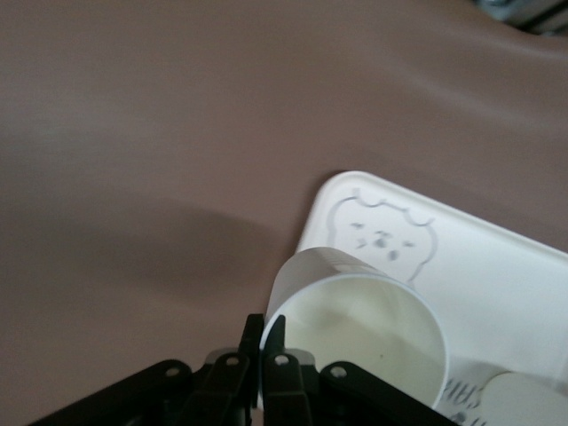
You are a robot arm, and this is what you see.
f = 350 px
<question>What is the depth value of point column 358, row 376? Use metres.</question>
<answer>0.108 metres</answer>
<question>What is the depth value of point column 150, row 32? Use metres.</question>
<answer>0.271 metres</answer>
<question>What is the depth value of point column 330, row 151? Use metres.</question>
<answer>0.296 metres</answer>
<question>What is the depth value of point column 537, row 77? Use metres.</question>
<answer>0.315 metres</answer>
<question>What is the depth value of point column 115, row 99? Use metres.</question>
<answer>0.272 metres</answer>
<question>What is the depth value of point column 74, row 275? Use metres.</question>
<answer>0.277 metres</answer>
